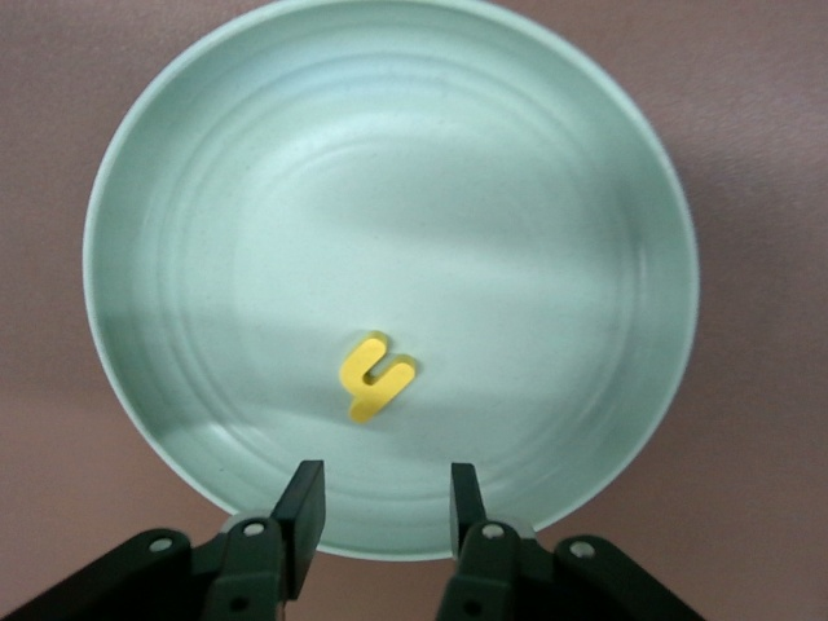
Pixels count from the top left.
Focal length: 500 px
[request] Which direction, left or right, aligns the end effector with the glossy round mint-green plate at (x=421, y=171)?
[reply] right
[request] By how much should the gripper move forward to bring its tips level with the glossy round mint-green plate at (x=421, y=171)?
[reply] about 1.4cm
